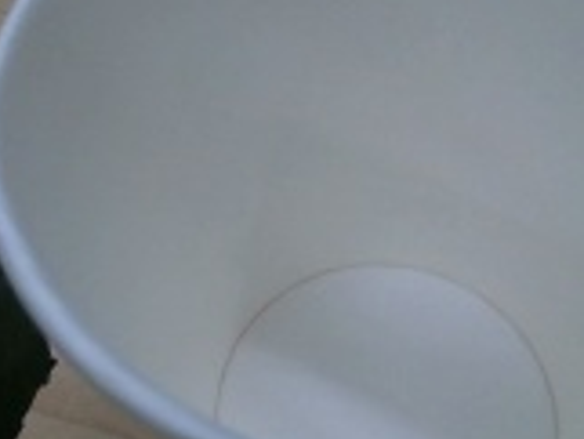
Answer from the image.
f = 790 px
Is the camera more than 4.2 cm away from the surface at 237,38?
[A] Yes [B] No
A
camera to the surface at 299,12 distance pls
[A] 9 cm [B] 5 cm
A
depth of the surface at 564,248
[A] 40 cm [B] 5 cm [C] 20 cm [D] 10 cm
D
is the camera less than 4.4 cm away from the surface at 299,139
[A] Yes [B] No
B
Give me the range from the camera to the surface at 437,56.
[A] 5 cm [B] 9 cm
B
